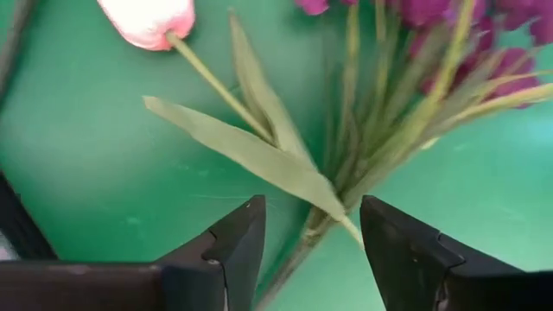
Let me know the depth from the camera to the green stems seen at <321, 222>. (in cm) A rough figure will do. The camera is 16 centimetres from the green stems seen at <321, 222>.
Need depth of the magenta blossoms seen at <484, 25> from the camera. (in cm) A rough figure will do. Around 13 centimetres.
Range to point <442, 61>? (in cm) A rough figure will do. It's about 14 centimetres away.
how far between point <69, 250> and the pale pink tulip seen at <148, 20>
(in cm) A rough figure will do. Around 13 centimetres.
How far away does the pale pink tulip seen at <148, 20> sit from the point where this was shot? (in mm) I'd estimate 121 millimetres.
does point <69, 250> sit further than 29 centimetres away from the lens No
